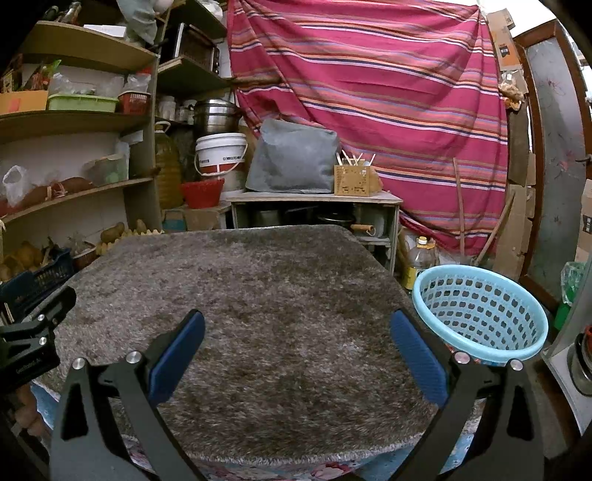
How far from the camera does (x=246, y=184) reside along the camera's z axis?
120.6 centimetres

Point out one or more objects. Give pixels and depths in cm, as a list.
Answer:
- low cabinet [315,211]: 109.5 cm
- light blue perforated basket [481,315]: 33.1 cm
- shaggy grey-brown rug [241,296]: 32.7 cm
- oil bottle [420,263]: 111.1 cm

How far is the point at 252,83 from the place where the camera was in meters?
1.17

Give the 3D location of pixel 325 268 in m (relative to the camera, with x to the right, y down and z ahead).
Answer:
(0.051, 0.045, 0.405)

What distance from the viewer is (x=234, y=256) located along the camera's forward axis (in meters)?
0.49

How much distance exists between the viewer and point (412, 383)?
160 millimetres

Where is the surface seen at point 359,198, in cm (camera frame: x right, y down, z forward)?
(25.0, -18.1, 88.8)

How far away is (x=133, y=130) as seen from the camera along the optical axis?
2.627 feet

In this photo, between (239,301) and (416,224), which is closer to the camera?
(239,301)

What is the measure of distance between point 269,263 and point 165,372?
0.37 metres

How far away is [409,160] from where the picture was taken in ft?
3.81

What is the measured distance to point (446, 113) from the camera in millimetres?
1020

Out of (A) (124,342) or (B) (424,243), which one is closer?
(A) (124,342)

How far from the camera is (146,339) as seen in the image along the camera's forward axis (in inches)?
8.73

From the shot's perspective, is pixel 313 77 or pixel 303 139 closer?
pixel 303 139

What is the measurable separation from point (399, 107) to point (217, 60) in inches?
47.32

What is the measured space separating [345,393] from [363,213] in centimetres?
97.1

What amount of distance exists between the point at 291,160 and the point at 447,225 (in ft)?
3.46
